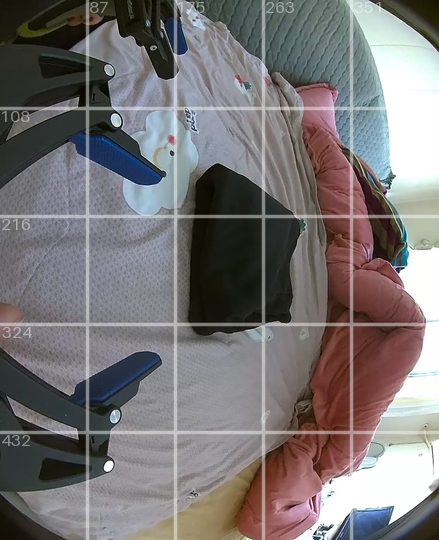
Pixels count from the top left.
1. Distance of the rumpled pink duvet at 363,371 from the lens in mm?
371 millimetres
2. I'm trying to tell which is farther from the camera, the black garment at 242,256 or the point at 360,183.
the point at 360,183
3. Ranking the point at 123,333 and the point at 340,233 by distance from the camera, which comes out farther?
the point at 340,233
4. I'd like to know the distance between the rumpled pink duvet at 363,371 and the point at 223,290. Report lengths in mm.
453 millimetres
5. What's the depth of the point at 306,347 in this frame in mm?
491 millimetres
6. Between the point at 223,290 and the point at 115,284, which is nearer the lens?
the point at 115,284
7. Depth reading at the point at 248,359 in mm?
310 millimetres
